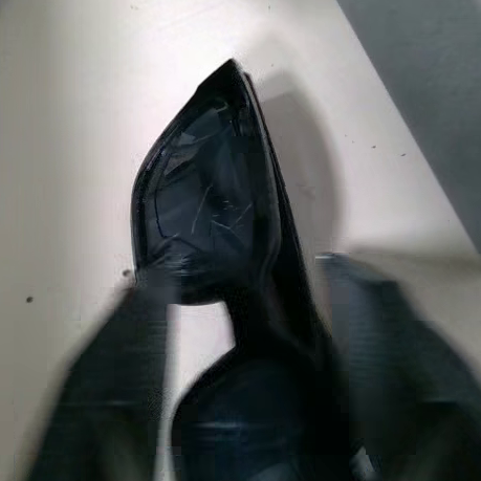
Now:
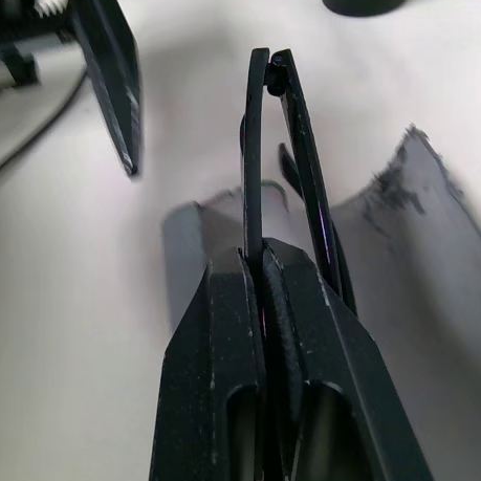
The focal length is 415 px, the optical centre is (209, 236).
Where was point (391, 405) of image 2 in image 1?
on the gripper
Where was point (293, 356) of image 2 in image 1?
on the gripper
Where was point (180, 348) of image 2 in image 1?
on the gripper
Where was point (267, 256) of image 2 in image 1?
on the gripper
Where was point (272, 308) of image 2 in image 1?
on the gripper
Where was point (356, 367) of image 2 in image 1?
on the gripper
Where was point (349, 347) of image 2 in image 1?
on the gripper
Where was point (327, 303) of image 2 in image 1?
on the gripper
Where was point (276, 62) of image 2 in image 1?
on the gripper
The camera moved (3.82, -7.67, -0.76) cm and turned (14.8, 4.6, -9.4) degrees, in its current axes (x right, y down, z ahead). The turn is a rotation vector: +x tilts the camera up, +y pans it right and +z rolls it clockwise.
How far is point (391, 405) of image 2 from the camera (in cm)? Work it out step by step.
In image 1: it moves with the camera, so can't triangulate
Depth by eye ≈ 5.7 cm
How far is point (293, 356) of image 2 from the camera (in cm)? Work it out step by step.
In image 1: it moves with the camera, so can't triangulate
Depth by eye ≈ 6.1 cm
